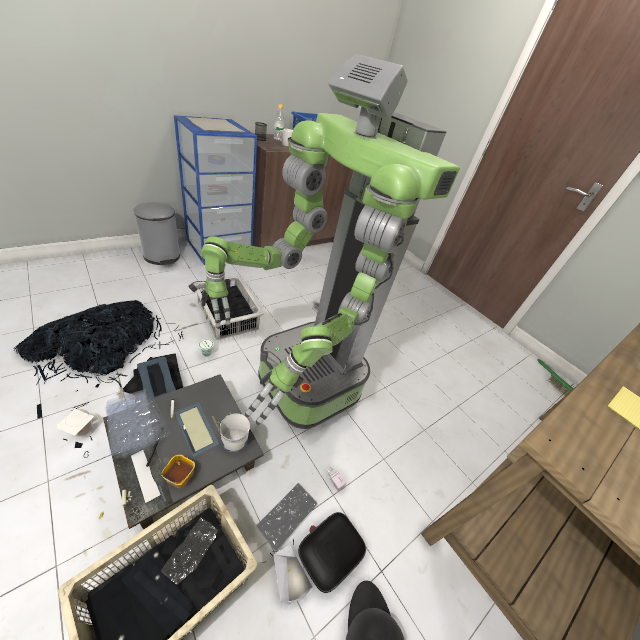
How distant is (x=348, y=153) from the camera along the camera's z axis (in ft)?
2.869

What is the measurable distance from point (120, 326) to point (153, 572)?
3.795ft

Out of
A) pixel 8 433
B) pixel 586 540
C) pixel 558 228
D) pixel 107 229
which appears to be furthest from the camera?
pixel 107 229

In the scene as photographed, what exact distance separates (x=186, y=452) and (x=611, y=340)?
7.894 feet

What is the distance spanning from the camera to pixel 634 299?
1.767m

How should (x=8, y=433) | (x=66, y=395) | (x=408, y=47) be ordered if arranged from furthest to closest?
(x=408, y=47) > (x=66, y=395) > (x=8, y=433)

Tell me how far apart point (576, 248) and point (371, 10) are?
220.0 cm

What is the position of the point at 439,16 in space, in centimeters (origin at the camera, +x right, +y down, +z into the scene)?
(83.3, -211.6, 218.9)

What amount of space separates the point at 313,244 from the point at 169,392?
189.4 centimetres

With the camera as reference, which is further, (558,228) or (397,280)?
(397,280)

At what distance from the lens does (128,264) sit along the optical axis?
2.197 m

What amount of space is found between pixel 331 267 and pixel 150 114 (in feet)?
5.340

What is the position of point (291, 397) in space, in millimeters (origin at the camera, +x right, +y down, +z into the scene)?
(-121, 329, 1333)

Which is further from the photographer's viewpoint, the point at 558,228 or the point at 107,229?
the point at 107,229

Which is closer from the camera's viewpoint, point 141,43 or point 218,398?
point 218,398

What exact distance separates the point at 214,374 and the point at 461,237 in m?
2.098

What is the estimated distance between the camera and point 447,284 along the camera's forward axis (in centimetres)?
270.5

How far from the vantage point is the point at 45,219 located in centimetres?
196.7

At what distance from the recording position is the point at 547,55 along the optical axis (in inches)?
70.47

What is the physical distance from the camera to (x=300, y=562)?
3.670ft

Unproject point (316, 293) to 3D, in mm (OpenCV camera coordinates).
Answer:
(-26, -198, 2341)

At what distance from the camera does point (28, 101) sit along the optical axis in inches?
63.90

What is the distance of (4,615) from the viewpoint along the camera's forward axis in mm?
905
